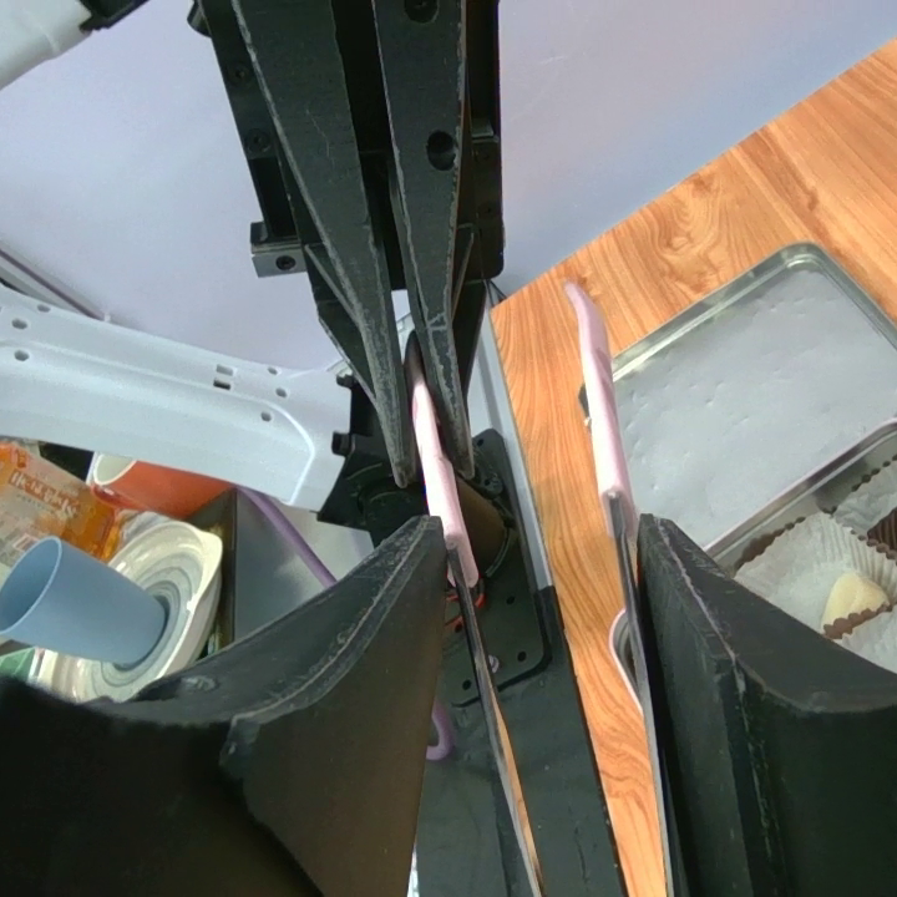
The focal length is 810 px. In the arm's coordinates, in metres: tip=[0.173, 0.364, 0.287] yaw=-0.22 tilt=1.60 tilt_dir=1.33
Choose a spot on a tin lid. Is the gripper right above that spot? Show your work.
Tin lid: pixel (783, 365)
Going straight down, the gripper lands at: (888, 864)
Offset right in the image ≈ 0.016 m, after correcting for the viewing angle (in raw pixels, the point is left of the landing spot)
Offset up in the image ≈ 0.273 m
Image right, in the arm's axes = (cos(yaw), sin(yaw)) = (cos(-0.22), sin(-0.22)) = (0.976, -0.218)
Image up, in the arm's axes = (-sin(yaw), cos(yaw)) = (0.218, 0.976)
Move = offset right × image right + offset up × image up = 0.016 × (0.976, -0.218) + 0.273 × (0.218, 0.976) = (0.075, 0.263) m
Goal = tip + move = (0.173, 0.364) + (0.075, 0.263) = (0.248, 0.627) m
Length of the move = √(0.075² + 0.263²) = 0.273 m
Lined up (within 0.02 m)? 0.273 ≥ 0.02, so no
